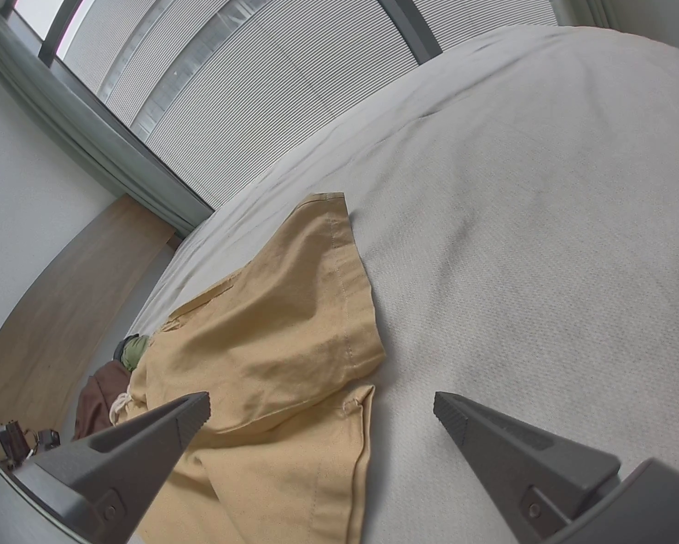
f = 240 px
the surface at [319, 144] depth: 26.4 in
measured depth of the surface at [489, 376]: 4.0 in
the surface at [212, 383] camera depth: 6.6 in
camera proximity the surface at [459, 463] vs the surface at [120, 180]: the surface at [459, 463]
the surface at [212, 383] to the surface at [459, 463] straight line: 7.1 in
